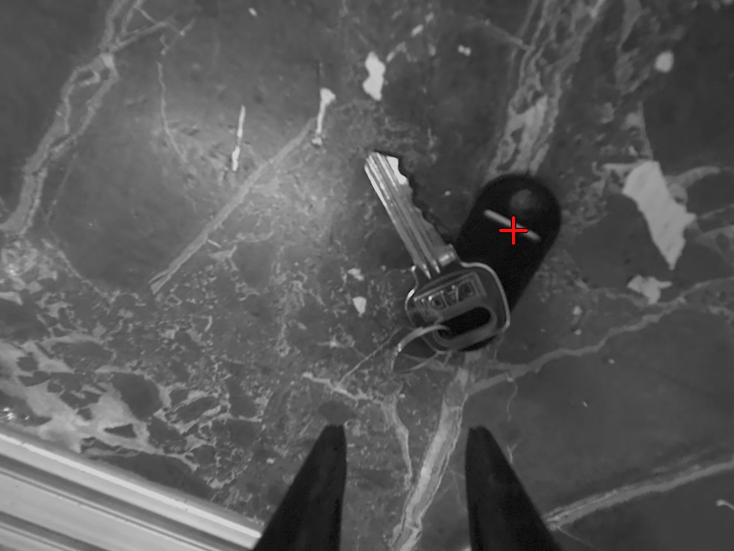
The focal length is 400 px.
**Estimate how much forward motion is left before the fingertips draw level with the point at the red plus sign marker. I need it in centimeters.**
around 2.4 centimeters

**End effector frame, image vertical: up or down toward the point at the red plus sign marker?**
up

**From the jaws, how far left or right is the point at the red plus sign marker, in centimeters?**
2.9 centimeters to the right

